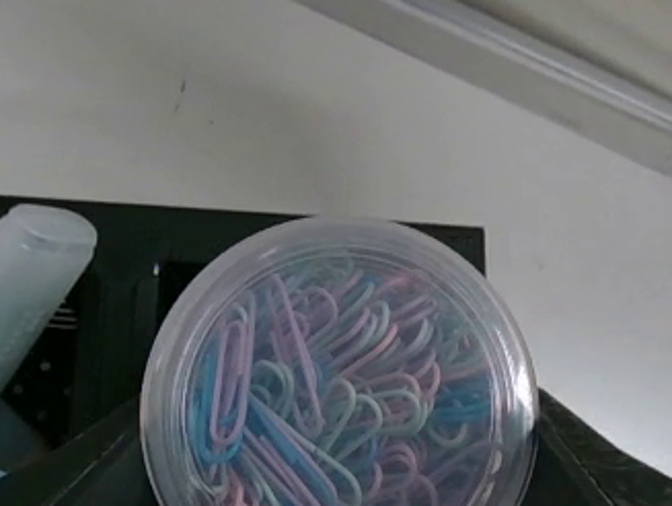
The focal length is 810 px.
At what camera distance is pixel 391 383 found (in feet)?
0.441

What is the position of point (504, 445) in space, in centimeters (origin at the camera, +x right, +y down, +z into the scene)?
(2.8, 3.2, 13.0)

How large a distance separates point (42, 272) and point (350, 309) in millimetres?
86

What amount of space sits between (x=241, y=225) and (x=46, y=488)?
12.2 cm

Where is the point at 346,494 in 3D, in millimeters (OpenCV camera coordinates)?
(2, 39, 129)

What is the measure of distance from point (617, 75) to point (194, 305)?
347 millimetres

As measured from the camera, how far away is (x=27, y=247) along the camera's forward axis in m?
0.186

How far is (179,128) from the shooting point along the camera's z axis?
355 mm

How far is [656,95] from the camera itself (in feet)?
1.356

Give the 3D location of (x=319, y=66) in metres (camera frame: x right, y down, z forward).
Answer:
(-0.007, -0.084, 0.374)

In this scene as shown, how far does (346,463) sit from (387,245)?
0.038 meters

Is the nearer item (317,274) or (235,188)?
(317,274)

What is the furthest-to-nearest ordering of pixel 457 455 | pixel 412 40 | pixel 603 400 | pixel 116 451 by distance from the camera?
1. pixel 412 40
2. pixel 603 400
3. pixel 457 455
4. pixel 116 451

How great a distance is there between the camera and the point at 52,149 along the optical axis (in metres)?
0.344

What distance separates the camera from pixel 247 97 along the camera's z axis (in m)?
0.364

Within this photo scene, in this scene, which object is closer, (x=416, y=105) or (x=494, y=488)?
(x=494, y=488)

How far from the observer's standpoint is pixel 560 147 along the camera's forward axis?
38.1 cm

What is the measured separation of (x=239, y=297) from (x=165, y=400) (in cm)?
2.1

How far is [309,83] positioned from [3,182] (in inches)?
5.38

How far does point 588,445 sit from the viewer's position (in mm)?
106

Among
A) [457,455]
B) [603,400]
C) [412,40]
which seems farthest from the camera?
[412,40]

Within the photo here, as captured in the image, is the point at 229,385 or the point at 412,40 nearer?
the point at 229,385

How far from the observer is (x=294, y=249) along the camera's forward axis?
0.452 feet
